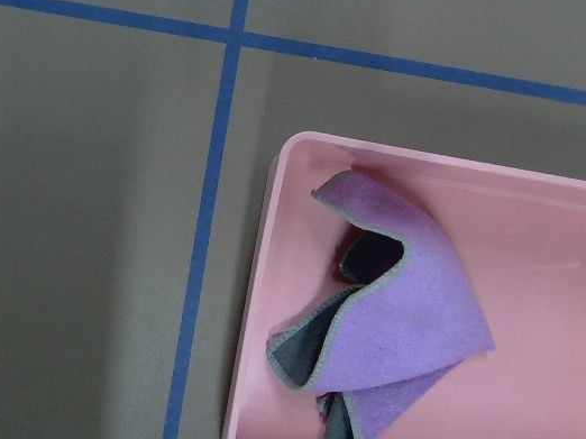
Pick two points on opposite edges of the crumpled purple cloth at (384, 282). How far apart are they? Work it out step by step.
Real size ≈ 14.3 cm
Edge pixels: (272, 369), (446, 236)
Size in the image = sqrt((446 - 272)^2 + (369 - 236)^2) = 219 px
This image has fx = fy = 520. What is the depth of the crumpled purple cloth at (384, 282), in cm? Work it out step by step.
Depth = focal length * real size / size in the image = 520 * 14.3 / 219 = 34.0 cm
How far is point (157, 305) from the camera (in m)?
0.359
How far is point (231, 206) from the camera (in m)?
0.360
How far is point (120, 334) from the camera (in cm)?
35.8
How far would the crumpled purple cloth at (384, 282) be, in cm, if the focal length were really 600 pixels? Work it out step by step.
Depth = focal length * real size / size in the image = 600 * 14.3 / 219 = 39.2 cm
